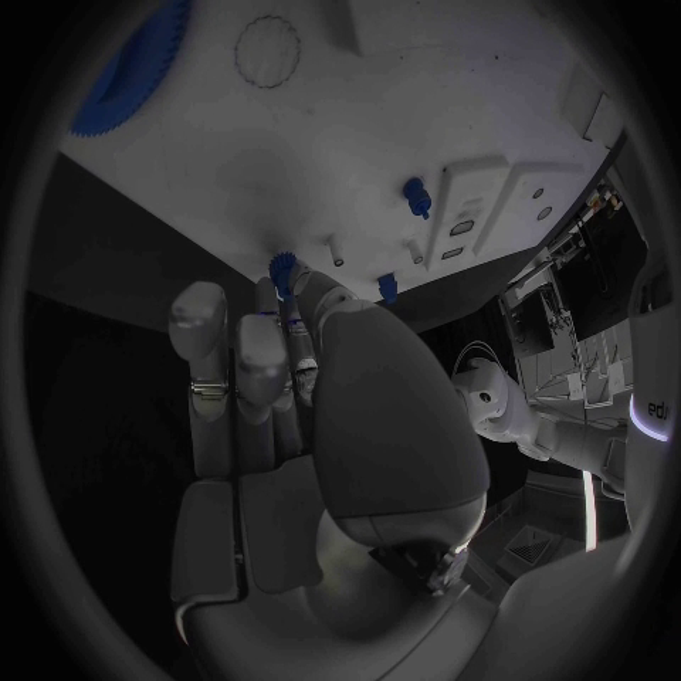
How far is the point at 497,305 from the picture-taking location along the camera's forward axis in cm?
114.1

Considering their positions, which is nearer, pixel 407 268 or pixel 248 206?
pixel 248 206

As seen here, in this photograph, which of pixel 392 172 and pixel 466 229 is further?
pixel 466 229

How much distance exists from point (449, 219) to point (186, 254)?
19.5 cm

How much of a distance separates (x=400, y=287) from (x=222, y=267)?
8.13 inches

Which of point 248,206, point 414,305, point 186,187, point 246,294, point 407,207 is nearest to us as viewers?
point 186,187

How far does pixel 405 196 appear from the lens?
0.109 metres

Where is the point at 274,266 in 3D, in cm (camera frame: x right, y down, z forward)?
(-4.4, -4.2, 12.8)

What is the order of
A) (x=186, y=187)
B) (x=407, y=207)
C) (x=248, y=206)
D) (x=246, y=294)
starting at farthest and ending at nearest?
(x=246, y=294) → (x=407, y=207) → (x=248, y=206) → (x=186, y=187)

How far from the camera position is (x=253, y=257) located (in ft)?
0.420

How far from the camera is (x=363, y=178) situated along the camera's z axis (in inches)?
3.70

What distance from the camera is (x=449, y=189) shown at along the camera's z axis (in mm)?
97

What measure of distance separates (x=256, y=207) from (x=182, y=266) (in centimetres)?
7.1

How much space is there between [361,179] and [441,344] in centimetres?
130.0

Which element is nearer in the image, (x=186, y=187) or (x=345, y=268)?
(x=186, y=187)

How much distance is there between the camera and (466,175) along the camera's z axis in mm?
86

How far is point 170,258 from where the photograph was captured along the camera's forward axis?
3.86 inches

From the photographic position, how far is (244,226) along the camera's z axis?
102 mm

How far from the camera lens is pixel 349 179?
0.093 meters

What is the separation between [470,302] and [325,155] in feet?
1.601

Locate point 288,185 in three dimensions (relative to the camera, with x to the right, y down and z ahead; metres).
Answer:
(-0.025, -0.066, 0.088)

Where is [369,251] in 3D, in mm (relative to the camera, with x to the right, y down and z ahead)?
(30, -62, 159)
